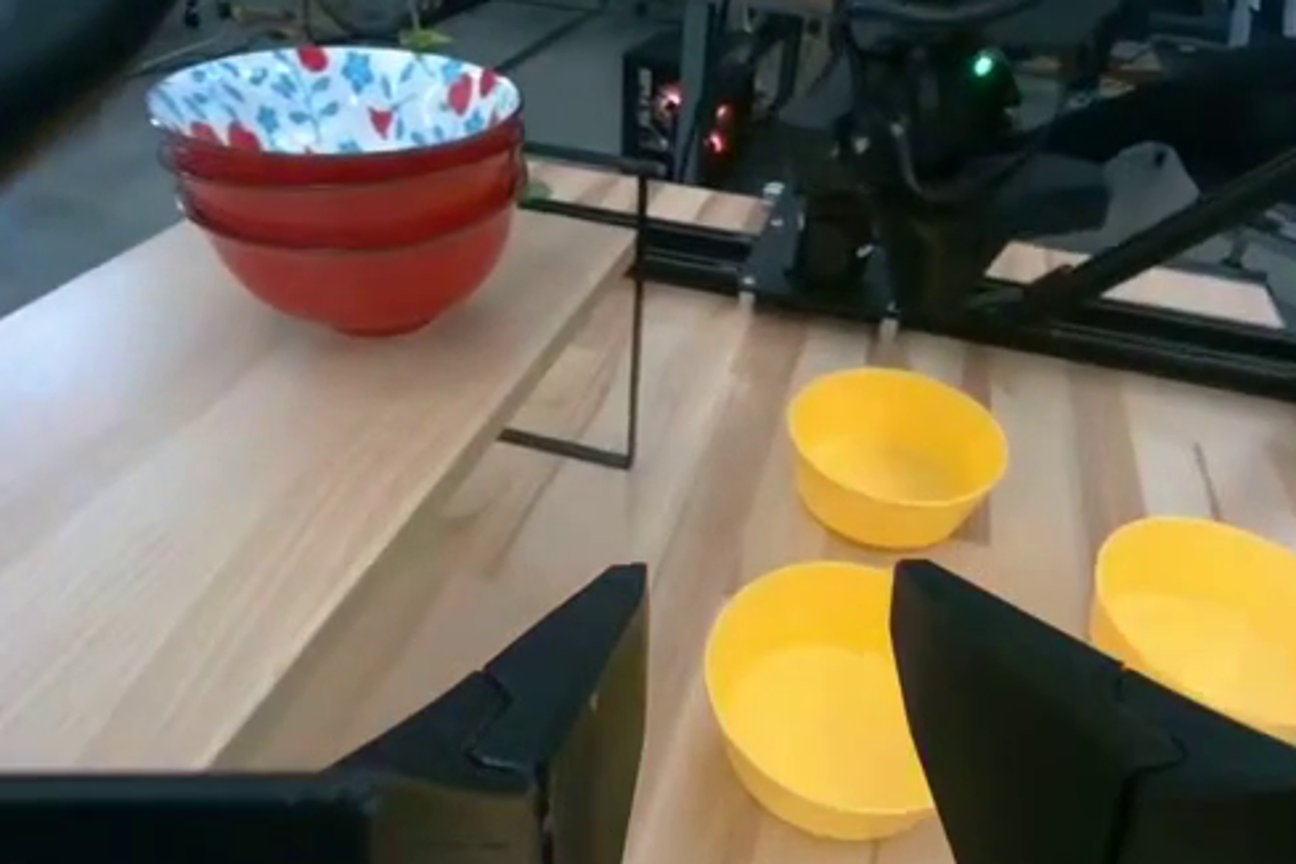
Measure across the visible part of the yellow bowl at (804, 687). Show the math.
Actual size ≈ 11.3 cm
Edges: (786, 567), (837, 838)
Size in pixels = √((837 − 786)² + (838 − 567)²) = 276 px
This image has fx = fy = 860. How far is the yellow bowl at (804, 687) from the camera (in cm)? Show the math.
Distance from the camera = focal length × actual size ÷ size in pixels = 860 × 11.3 ÷ 276 = 35.2 cm
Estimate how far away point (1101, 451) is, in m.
0.550
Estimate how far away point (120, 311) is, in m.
0.331
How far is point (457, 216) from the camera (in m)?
0.278
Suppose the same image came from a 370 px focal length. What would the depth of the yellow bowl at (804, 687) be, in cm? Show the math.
Distance from the camera = focal length × actual size ÷ size in pixels = 370 × 11.3 ÷ 276 = 15.1 cm
